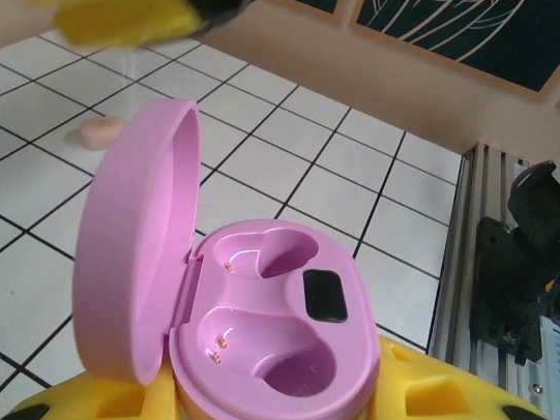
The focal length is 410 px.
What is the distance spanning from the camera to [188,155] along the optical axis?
3.80 inches

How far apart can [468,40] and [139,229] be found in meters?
0.72

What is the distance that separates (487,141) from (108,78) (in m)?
0.64

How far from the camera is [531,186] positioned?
418mm

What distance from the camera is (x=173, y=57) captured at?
694 mm

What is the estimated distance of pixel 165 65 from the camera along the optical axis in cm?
66.8

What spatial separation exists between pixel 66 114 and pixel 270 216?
30.5cm

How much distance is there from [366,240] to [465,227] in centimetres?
15.7

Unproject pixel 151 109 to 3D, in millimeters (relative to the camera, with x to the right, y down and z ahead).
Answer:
(-23, -18, 72)

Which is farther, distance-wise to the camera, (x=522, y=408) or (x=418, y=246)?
(x=418, y=246)

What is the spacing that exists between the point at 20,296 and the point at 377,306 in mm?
339

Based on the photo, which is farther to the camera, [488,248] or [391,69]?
[391,69]

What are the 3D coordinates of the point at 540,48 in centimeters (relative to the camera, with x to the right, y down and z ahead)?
(38.4, -23.9, 61.7)

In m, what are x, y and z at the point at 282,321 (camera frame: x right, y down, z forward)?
(0.000, 0.021, 0.078)

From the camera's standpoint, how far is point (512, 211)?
1.440 feet

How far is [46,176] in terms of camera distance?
0.44m

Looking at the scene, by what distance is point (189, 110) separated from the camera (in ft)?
0.26

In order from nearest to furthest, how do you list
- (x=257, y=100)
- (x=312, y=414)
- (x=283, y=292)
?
1. (x=312, y=414)
2. (x=283, y=292)
3. (x=257, y=100)

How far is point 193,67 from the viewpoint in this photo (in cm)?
68.4

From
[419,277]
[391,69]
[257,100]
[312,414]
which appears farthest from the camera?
[391,69]

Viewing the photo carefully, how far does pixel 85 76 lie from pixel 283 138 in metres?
0.31

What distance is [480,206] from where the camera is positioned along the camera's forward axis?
0.60 meters

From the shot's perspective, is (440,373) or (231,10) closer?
(440,373)
